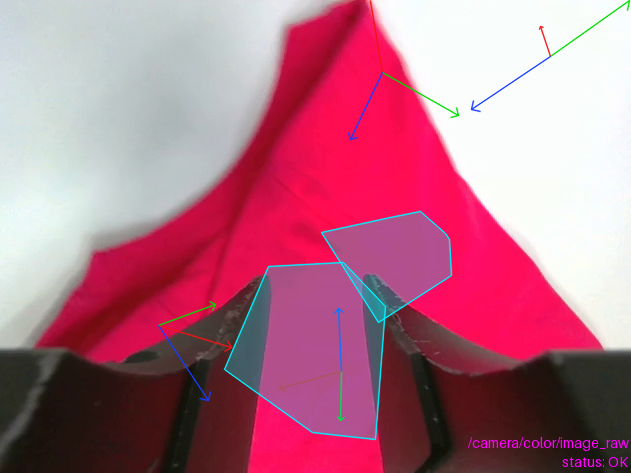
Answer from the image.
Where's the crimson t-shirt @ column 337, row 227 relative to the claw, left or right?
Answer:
Right
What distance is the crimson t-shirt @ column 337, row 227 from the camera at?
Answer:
Approx. 8.7 inches
